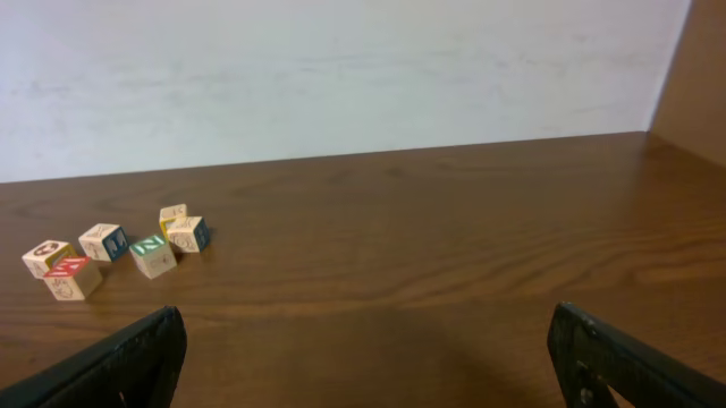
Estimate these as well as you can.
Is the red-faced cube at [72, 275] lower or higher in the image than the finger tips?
In the image, the red-faced cube at [72, 275] appears higher than the finger tips.

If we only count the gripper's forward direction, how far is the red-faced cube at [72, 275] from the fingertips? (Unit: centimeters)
Around 20.5cm to go.

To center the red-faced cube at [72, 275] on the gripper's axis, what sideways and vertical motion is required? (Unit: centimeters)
Go 26.8cm to the left and 13.1cm down.

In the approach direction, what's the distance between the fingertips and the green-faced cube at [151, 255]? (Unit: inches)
9.3in.

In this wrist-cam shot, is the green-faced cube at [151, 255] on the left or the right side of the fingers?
The answer is left.

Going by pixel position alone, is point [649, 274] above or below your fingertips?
In the 2D image, point [649, 274] is above the fingertips.

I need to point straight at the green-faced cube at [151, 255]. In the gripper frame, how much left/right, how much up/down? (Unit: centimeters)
It's 21.0cm to the left and 12.9cm down.

